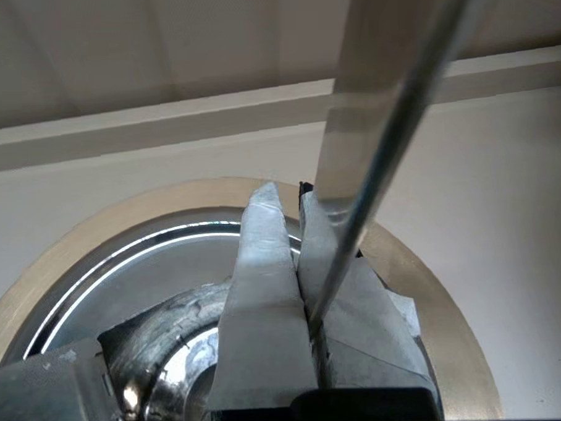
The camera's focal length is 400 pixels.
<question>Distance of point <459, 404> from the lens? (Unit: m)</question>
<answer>Maybe 0.212 m.</answer>
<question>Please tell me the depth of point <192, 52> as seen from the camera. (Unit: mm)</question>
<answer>Its depth is about 267 mm.</answer>
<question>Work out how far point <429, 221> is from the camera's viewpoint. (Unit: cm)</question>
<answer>Point <429, 221> sits about 27.4 cm away.</answer>
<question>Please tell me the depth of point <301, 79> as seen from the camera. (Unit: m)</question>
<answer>Maybe 0.309 m.</answer>
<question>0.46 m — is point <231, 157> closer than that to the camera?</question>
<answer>Yes</answer>
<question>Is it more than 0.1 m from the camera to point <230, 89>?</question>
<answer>Yes</answer>
